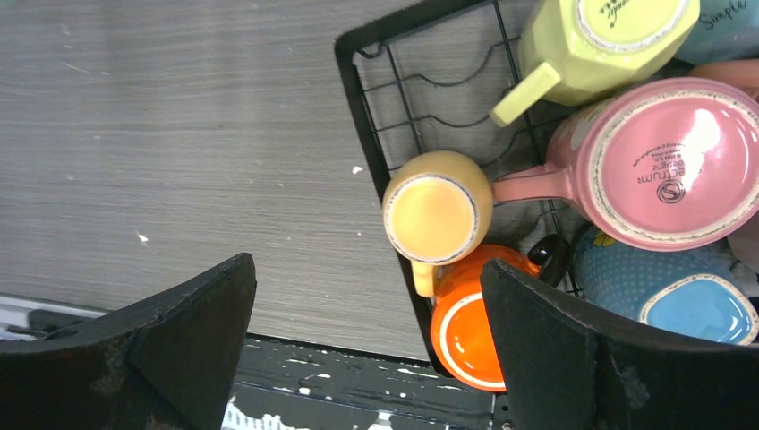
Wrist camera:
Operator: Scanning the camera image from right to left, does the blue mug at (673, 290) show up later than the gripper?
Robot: No.
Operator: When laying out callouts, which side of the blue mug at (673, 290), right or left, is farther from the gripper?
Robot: Right.
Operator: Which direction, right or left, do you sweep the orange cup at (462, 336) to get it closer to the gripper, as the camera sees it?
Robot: Left.
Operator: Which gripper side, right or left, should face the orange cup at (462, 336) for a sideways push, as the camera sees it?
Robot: Right.
